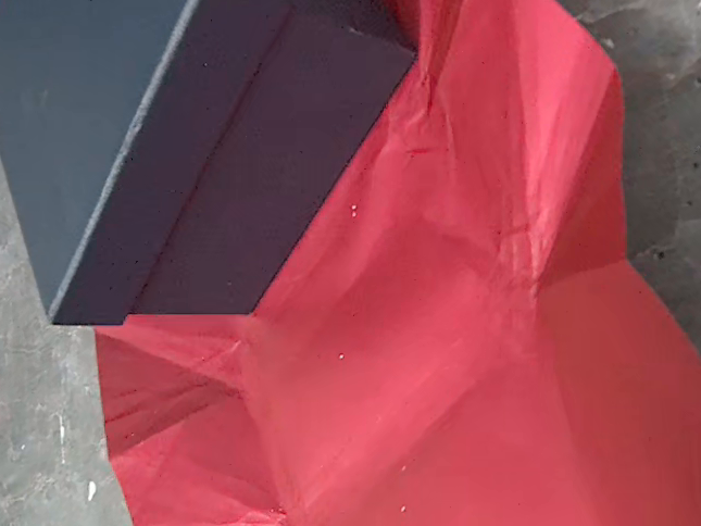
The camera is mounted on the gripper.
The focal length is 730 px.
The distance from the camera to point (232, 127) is 227 millimeters.
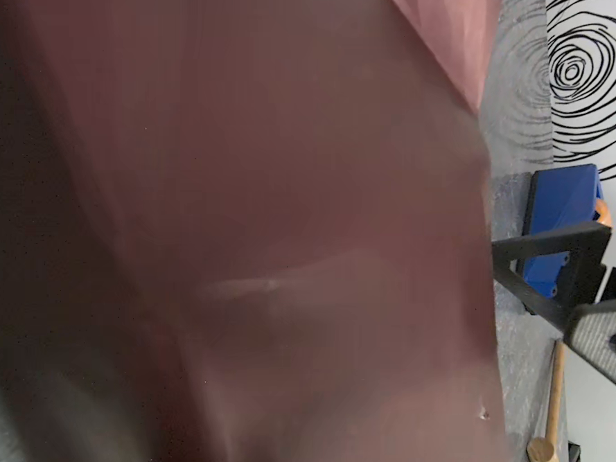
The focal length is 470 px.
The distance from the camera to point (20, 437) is 130 millimeters.
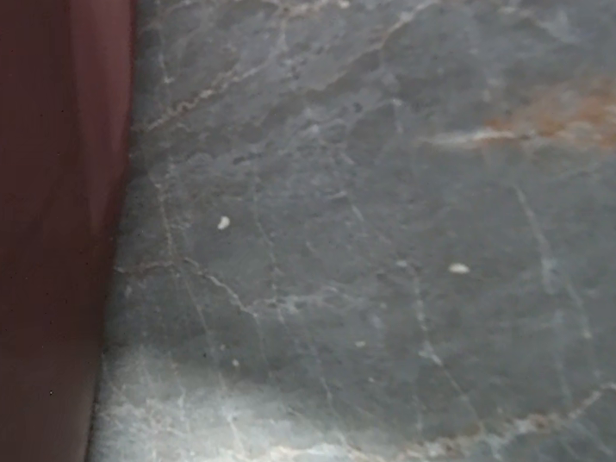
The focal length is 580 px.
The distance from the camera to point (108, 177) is 123 millimeters.
